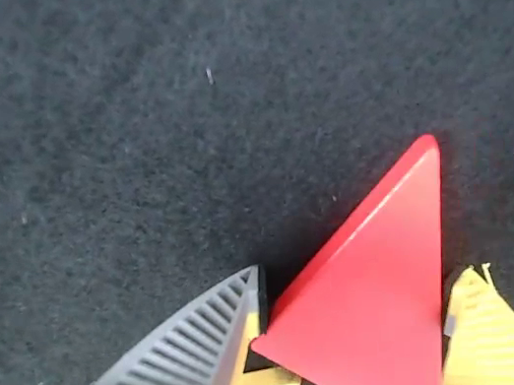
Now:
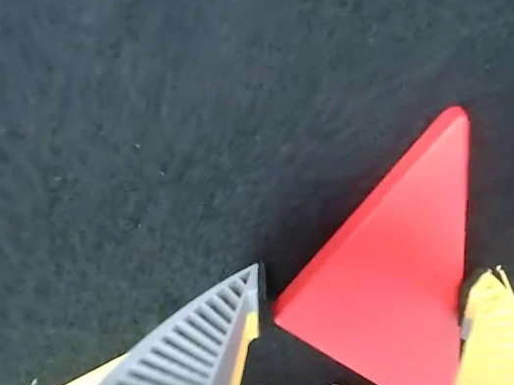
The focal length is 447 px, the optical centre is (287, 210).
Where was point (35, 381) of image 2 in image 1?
hidden
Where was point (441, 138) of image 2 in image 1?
moved
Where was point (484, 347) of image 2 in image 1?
on the gripper
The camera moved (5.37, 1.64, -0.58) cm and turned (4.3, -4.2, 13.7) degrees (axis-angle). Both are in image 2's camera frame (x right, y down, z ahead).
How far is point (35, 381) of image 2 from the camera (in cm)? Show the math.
Same point in image 1: hidden, so can't triangulate
Estimated depth ≈ 14.2 cm
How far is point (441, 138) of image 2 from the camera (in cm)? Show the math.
Same point in image 1: it moved, so can't triangulate
Estimated depth ≈ 10.5 cm
